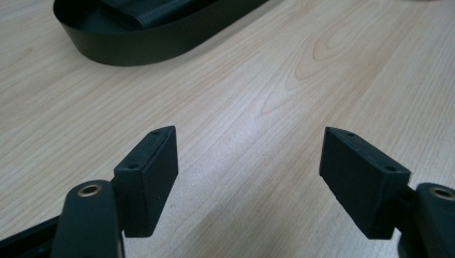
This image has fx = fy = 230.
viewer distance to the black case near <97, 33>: 178 millimetres
